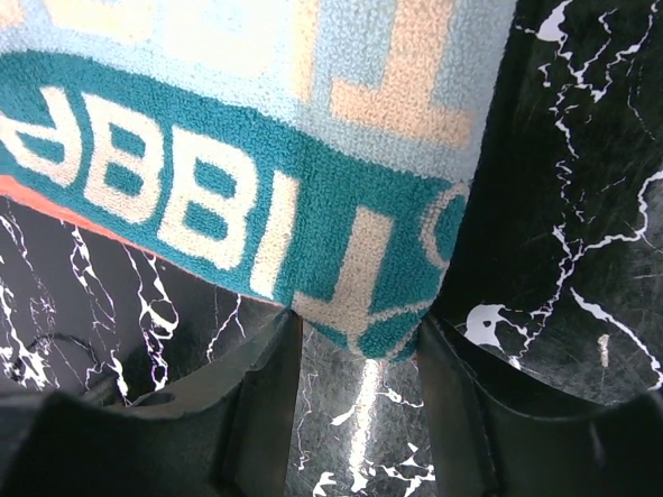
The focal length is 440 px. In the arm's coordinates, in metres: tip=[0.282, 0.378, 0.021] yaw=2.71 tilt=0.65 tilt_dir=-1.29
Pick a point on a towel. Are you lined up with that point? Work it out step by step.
Towel: pixel (277, 138)
Spot straight below the gripper: (358, 317)
Error right in the picture ~ -0.015 m
Error up in the picture ~ 0.060 m
Picture right, in the arm's axes = (cos(yaw), sin(yaw)) = (cos(2.71), sin(2.71)) = (-0.908, 0.418)
Picture up, in the arm's axes = (-sin(yaw), cos(yaw)) = (-0.418, -0.908)
Move = error right * picture right + error up * picture up = -0.015 * (-0.908, 0.418) + 0.060 * (-0.418, -0.908) = (-0.011, -0.061) m
New position = tip + move = (0.282, 0.378) + (-0.011, -0.061) = (0.271, 0.317) m
Length of the move = sqrt((-0.011)**2 + (-0.061)**2) = 0.062 m
Lined up (within 0.02 m)? 0.062 >= 0.02, so no
